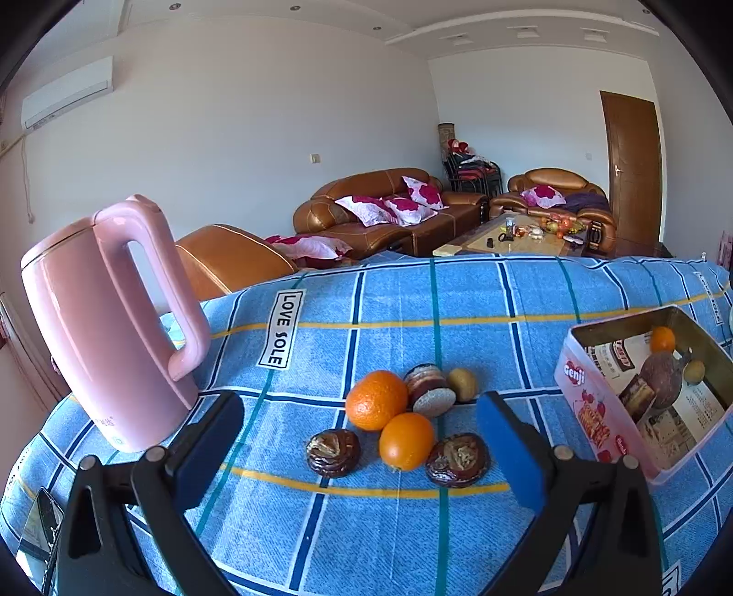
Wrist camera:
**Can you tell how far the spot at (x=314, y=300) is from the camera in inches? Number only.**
11.8

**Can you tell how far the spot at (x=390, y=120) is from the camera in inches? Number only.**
112.3

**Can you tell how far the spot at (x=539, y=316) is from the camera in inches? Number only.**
9.3

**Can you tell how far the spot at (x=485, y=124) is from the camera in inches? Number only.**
122.4

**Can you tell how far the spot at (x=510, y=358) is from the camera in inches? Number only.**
8.8

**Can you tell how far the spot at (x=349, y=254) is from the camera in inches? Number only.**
66.9

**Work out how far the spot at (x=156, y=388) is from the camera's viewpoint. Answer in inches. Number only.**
8.1

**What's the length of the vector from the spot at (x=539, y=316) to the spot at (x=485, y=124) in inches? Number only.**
170.4

